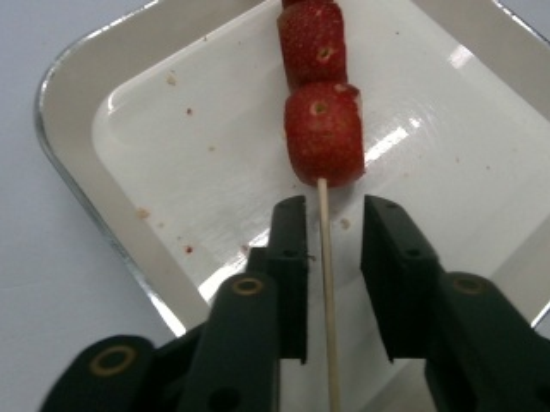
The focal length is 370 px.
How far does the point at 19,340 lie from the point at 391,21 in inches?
6.56

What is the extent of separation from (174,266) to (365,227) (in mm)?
57

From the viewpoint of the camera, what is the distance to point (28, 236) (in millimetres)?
119

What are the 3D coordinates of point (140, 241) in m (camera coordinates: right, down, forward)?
(-0.039, 0.010, 0.110)

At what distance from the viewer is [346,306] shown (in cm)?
11.0

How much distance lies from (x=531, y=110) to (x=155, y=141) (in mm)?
136

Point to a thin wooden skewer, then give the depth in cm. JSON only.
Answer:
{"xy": [327, 258], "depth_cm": 8.7}

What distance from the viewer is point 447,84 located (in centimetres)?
13.6

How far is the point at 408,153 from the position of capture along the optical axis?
0.13 m

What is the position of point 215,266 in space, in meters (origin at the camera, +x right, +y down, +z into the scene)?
(-0.018, 0.018, 0.113)

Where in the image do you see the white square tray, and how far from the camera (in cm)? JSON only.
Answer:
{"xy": [86, 78], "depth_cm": 12.4}

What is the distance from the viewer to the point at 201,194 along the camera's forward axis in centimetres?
12.1

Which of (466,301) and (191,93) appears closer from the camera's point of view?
(466,301)

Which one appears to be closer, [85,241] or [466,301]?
[466,301]

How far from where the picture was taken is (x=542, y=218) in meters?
0.12

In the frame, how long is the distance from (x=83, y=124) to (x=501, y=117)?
146 millimetres

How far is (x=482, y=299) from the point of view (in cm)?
6.2

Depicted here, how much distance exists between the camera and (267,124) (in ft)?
0.42
